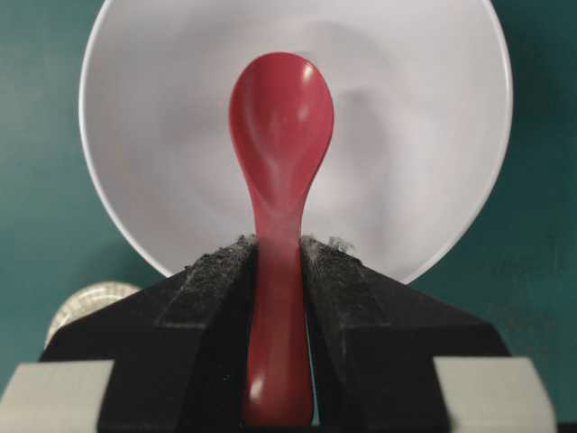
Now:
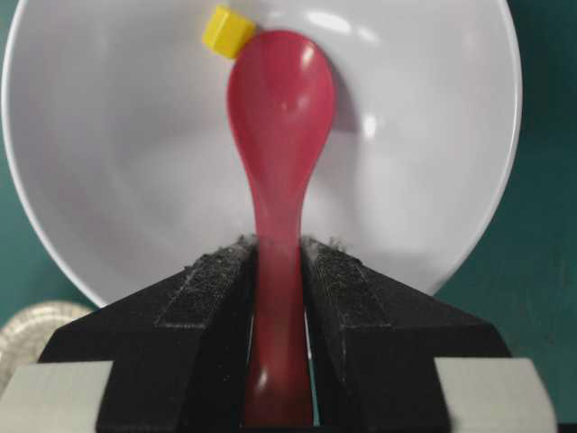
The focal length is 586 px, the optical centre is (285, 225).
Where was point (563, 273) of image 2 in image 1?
[557, 257]
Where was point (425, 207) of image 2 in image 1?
[431, 191]
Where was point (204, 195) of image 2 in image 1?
[239, 188]
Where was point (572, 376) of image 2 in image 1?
[569, 351]
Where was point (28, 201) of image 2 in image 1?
[97, 183]
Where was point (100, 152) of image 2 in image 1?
[153, 149]
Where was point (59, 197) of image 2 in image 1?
[120, 182]
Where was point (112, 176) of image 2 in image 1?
[162, 169]
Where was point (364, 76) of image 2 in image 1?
[377, 84]
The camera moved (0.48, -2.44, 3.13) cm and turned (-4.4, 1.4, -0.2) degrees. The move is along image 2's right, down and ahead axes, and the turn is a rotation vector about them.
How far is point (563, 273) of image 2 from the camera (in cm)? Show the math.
Same point in image 1: (557, 257)
Lens distortion: small
With the camera's turn undone = (557, 257) rotated by (4.4, -1.4, 0.2) degrees = (539, 213)
Disparity in y = 213 − 273 = -60 px
Pixels from centre = 213 − 225 = -12 px
Depth = (focal length × move down − pixels from centre × move ahead) ÷ disparity = (586 × (-2.44) − (-12) × 3.13) ÷ (-60) = (-1429.84 − (-37.56)) ÷ (-60) = -1392.28 ÷ (-60) = 23.2 cm
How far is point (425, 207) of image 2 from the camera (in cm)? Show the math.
Same point in image 1: (431, 191)
Lens distortion: small
With the camera's turn undone = (431, 191) rotated by (4.4, -1.4, 0.2) degrees = (417, 146)
Disparity in y = 146 − 207 = -61 px
Pixels from centre = 146 − 225 = -79 px
Depth = (focal length × move down − pixels from centre × move ahead) ÷ disparity = (586 × (-2.44) − (-79) × 3.13) ÷ (-61) = (-1429.84 − (-247.27)) ÷ (-61) = -1182.57 ÷ (-61) = 19.4 cm
